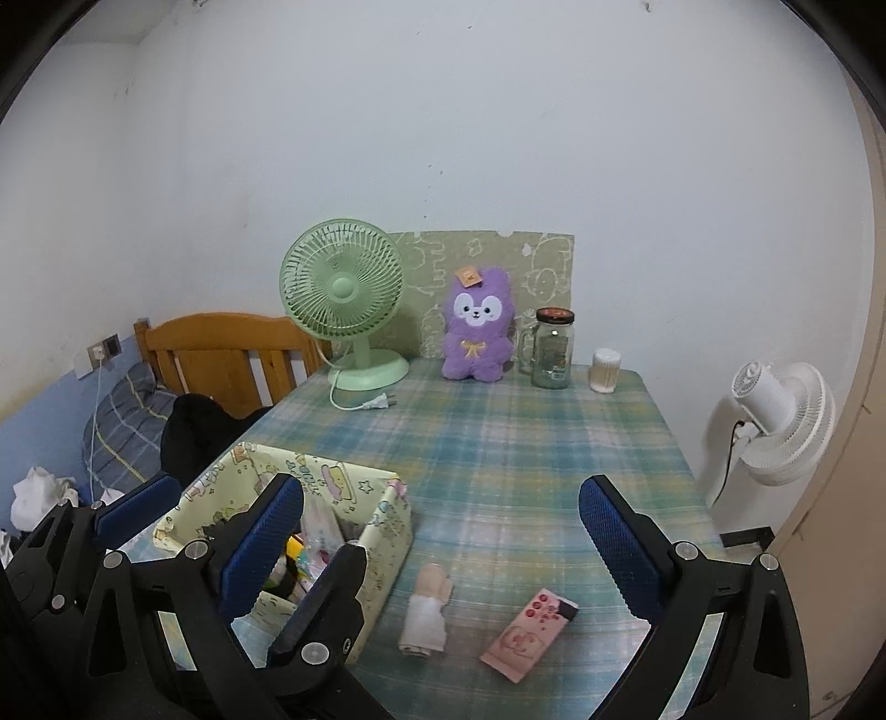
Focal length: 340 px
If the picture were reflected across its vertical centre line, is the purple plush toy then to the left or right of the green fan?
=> left
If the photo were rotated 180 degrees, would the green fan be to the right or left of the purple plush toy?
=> right
